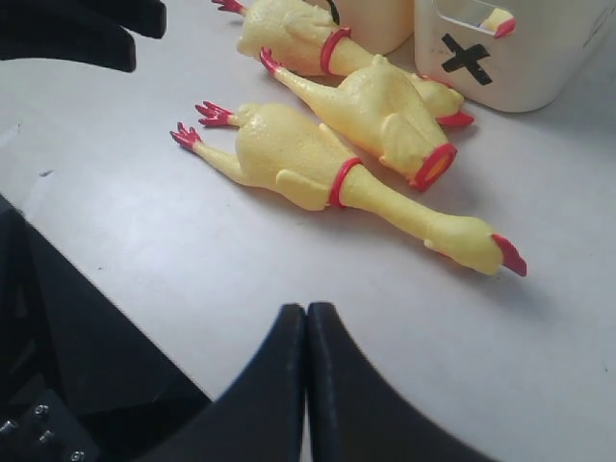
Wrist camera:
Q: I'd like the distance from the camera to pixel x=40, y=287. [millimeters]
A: 522
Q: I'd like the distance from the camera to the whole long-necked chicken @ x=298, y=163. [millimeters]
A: 409
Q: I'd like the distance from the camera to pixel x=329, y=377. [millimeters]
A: 82
